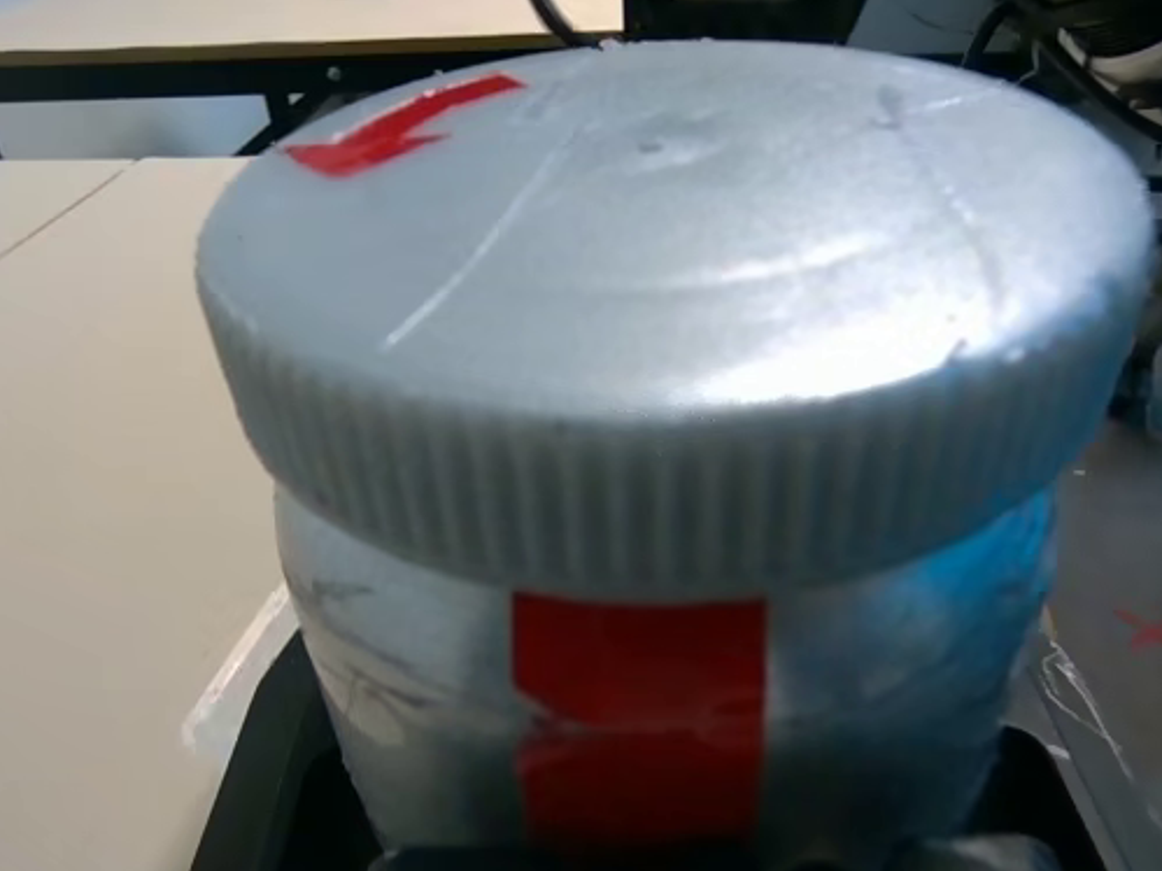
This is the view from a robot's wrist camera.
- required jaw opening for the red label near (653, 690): 1.4 centimeters.
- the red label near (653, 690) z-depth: 6.0 centimeters.
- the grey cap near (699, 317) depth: 5.3 centimeters.
